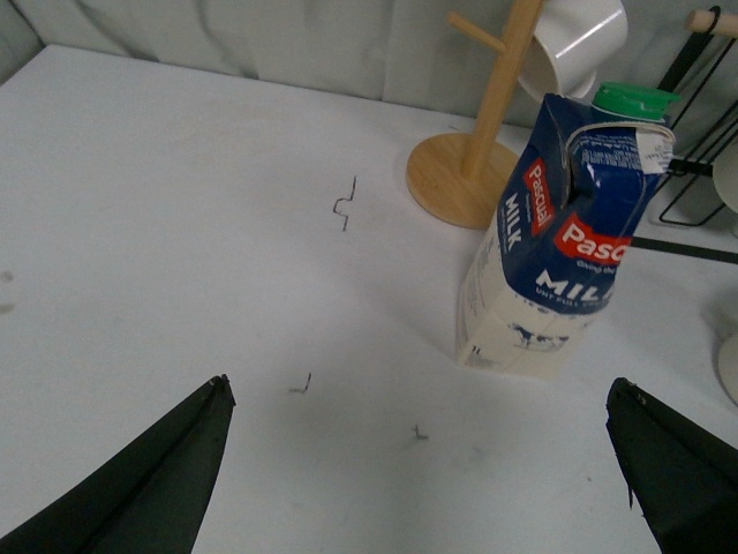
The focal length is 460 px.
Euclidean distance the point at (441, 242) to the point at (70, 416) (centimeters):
31.0
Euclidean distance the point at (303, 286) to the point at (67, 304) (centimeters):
18.0
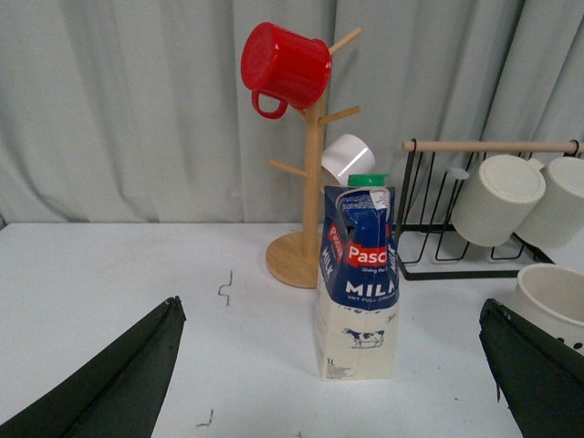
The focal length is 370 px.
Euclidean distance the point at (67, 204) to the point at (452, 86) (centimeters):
62.3
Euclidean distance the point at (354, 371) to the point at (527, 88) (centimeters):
44.7
